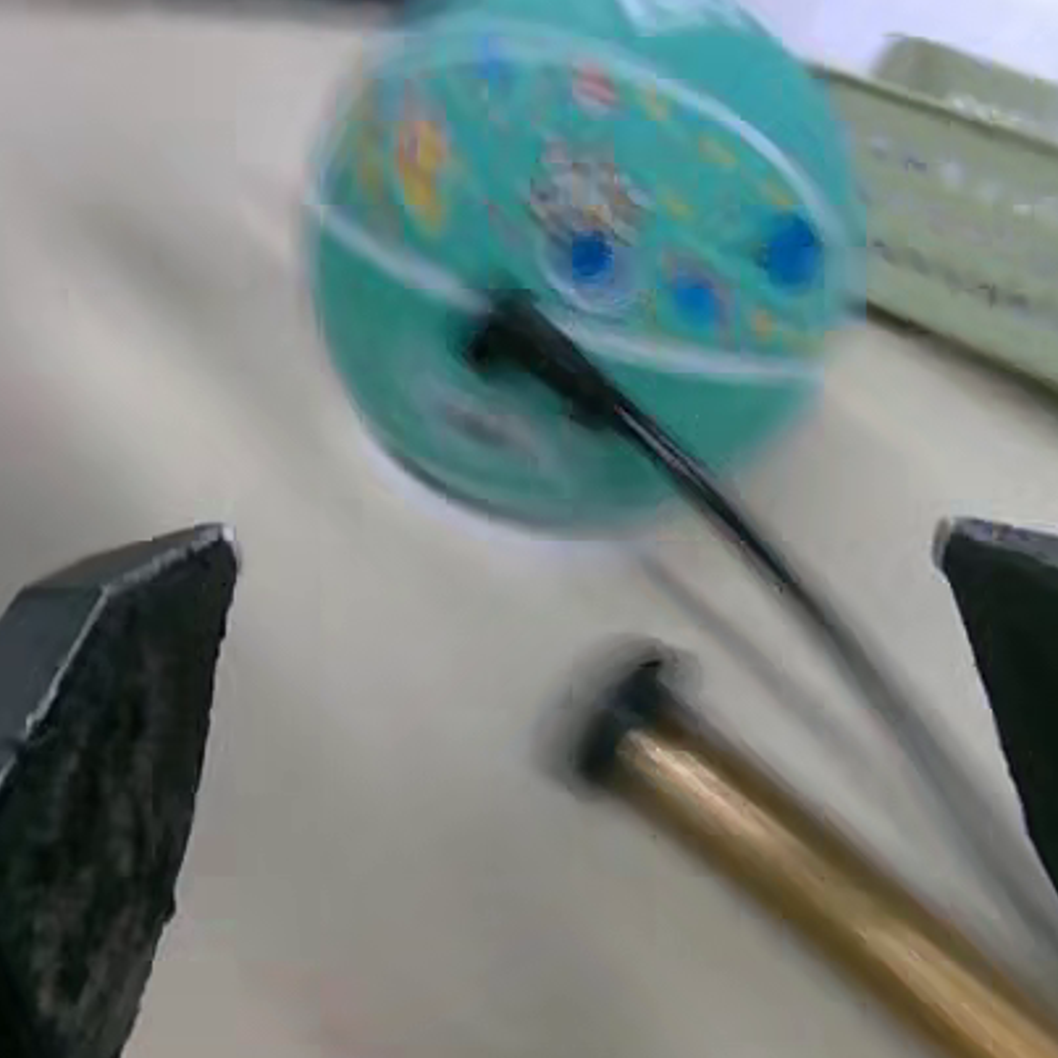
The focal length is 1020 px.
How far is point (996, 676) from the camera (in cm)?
9.1
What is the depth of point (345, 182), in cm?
27.3
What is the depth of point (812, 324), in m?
0.285
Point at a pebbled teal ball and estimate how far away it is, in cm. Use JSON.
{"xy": [597, 137], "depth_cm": 25.4}
